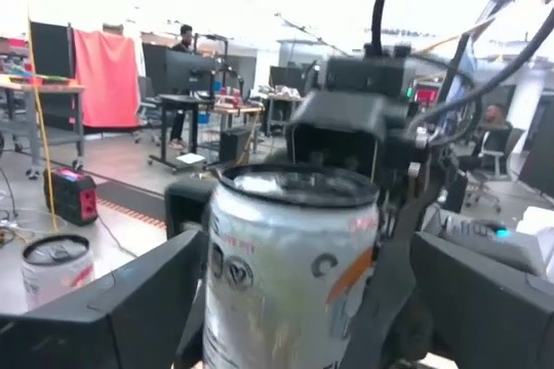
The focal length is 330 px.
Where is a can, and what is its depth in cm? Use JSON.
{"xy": [295, 214], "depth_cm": 9.3}
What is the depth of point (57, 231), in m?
2.63
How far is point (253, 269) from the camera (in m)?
0.10
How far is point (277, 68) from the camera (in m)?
6.02
